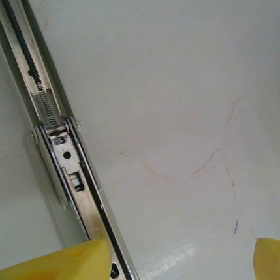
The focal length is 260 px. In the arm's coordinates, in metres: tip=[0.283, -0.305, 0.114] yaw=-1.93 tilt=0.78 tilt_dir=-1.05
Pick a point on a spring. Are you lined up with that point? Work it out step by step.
Spring: at (48, 107)
Spot straight below the gripper: (117, 227)
Gap right in the picture ~ -0.042 m
Gap up in the picture ~ 0.067 m
Picture right, in the arm's axes = (cos(yaw), sin(yaw)) = (cos(-1.93), sin(-1.93)) = (-0.352, -0.936)
Picture up, in the arm's axes = (-sin(yaw), cos(yaw)) = (0.936, -0.352)
Move = gap right * picture right + gap up * picture up = -0.042 * (-0.352, -0.936) + 0.067 * (0.936, -0.352) = (0.077, 0.016) m
Goal = tip + move = (0.283, -0.305) + (0.077, 0.016) = (0.360, -0.289) m
Distance to move = sqrt(0.077**2 + 0.016**2) = 0.079 m
Lined up (within 0.02 m)? 0.079 >= 0.02, so no
